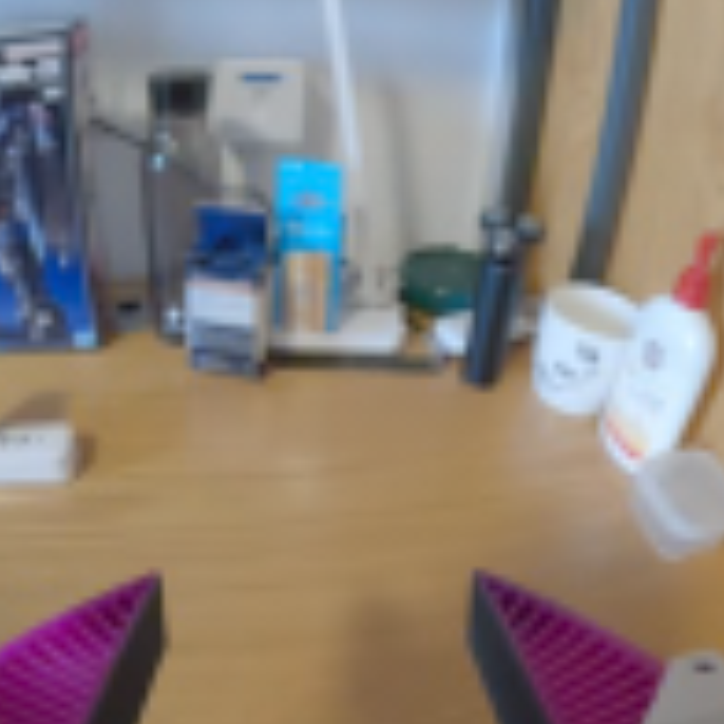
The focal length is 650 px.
I need to know: is the surface at 616,70 nearer the camera than the surface at 705,565 is? True or false?
Answer: false
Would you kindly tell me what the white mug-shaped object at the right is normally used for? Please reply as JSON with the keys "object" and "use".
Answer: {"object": "white mug", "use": "holding drinks"}
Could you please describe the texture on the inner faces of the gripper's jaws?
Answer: The inner faces of the jaws have a row of parallel ridges in purple or magenta.
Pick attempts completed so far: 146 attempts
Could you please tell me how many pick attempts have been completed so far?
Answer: 146 attempts
Guess how far the counter at 217,506 is from the lens. (in centimeters) Reply in plain English.
Answer: Depth: 45 centimeters.
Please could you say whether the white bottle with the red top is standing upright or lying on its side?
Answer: The bottle is standing upright.
